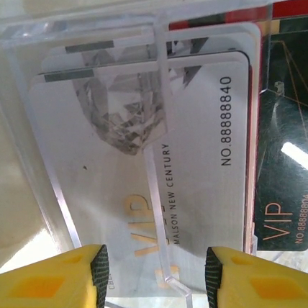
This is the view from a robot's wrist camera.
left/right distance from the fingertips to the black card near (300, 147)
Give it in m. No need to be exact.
Just about 0.05 m to the right.

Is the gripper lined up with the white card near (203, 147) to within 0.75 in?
Nope

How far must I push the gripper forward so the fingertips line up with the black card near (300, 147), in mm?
16 mm.

